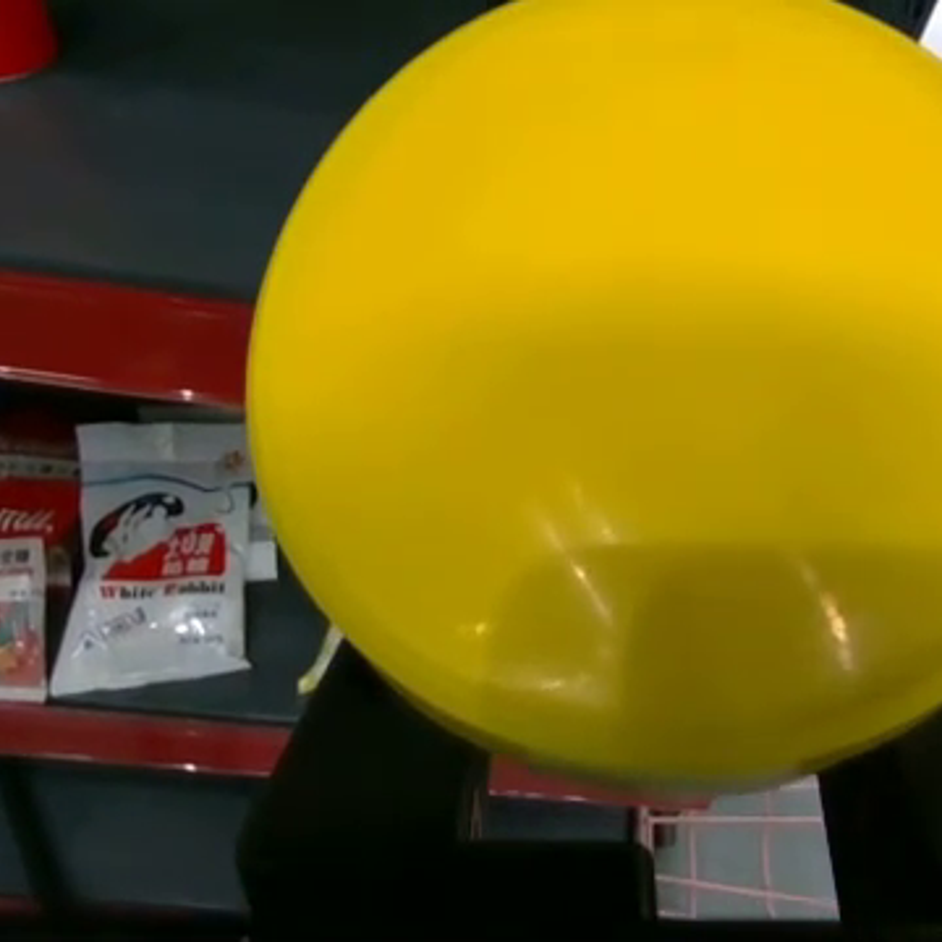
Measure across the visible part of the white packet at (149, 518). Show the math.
Actual span ≈ 21.1 cm
Endpoints: (149, 427), (149, 684)
Span in pixels = 684 - 427 = 257 px
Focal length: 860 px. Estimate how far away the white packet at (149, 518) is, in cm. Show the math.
Distance from the camera = focal length * actual span / span in pixels = 860 * 21.1 / 257 = 70.6 cm
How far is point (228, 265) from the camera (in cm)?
32.4
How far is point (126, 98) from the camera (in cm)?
39.2
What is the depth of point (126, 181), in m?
0.350
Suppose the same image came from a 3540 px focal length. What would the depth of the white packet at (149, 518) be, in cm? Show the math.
Distance from the camera = focal length * actual span / span in pixels = 3540 * 21.1 / 257 = 290.6 cm
